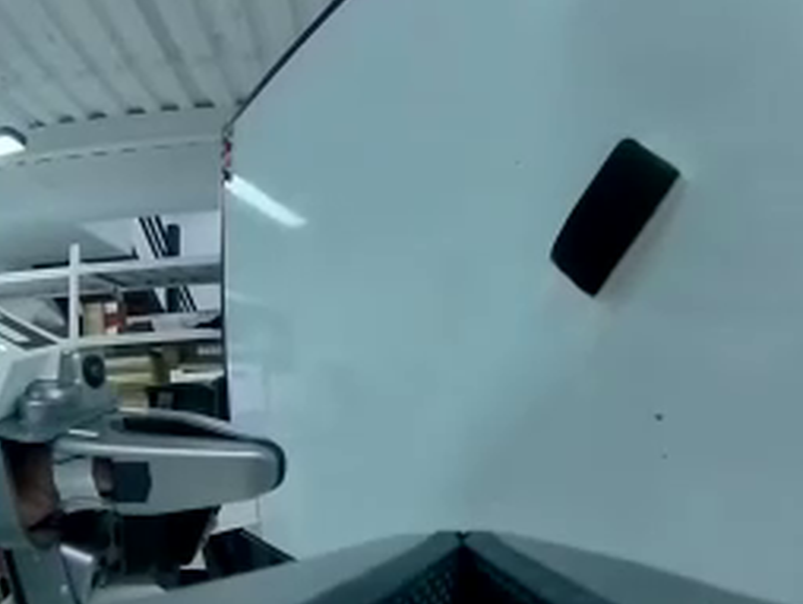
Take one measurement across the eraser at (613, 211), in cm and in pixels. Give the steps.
Physical size ≈ 11.6 cm
Endpoints: (569, 279), (653, 153)
Size in pixels = √((653 − 569)² + (279 − 153)²) = 151 px
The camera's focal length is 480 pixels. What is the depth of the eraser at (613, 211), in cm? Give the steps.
Depth = focal length × physical size ÷ size in pixels = 480 × 11.6 ÷ 151 = 36.9 cm
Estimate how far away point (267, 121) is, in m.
0.837
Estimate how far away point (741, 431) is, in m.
0.284
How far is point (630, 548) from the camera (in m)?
0.331
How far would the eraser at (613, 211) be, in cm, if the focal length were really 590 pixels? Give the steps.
Depth = focal length × physical size ÷ size in pixels = 590 × 11.6 ÷ 151 = 45.3 cm
